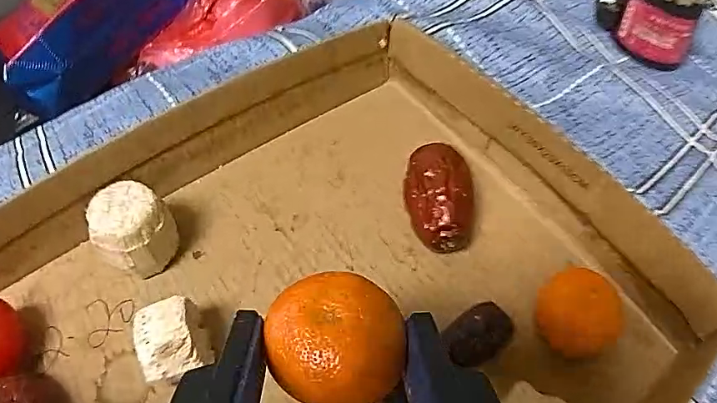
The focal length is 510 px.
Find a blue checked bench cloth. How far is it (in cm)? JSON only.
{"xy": [709, 142], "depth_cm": 22.8}
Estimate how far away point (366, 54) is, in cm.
24.3
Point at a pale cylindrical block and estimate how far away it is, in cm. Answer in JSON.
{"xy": [130, 224], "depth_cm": 17.6}
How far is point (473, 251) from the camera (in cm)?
19.7
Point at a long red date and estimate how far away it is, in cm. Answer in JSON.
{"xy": [436, 191], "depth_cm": 19.0}
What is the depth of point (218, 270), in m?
0.196
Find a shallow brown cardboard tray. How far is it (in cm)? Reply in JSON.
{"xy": [278, 172], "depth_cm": 22.7}
